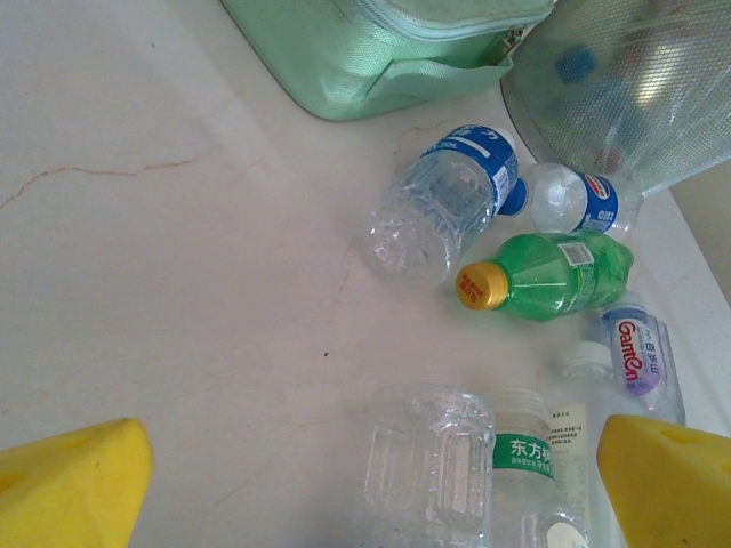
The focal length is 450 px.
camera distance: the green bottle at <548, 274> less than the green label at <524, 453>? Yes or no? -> No.
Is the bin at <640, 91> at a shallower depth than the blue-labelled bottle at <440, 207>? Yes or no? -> No.
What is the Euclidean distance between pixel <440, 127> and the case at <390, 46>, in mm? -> 130 millimetres.
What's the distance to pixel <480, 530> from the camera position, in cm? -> 17.7 centimetres.
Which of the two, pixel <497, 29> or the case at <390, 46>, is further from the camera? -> Pixel <497, 29>.
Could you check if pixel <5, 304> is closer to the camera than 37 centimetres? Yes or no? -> Yes.
